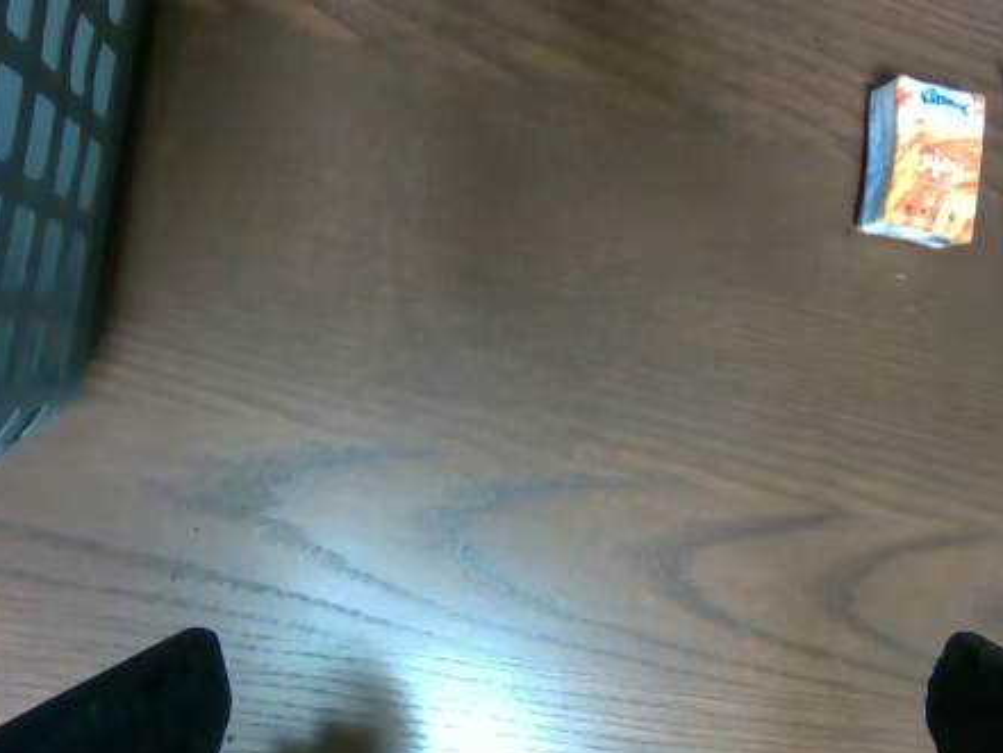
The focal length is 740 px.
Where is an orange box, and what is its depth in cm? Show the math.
Position in the image: (924, 117)
Edge pixels: (915, 240), (930, 84)
Size in pixels = √((930 - 915)² + (240 - 84)²) = 157 px
True size ≈ 7.4 cm
Distance from the camera = focal length · true size / size in pixels = 740 · 7.4 / 157 = 34.9 cm
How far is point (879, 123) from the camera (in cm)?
36.6
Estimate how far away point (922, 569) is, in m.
0.390
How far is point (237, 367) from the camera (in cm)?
33.5
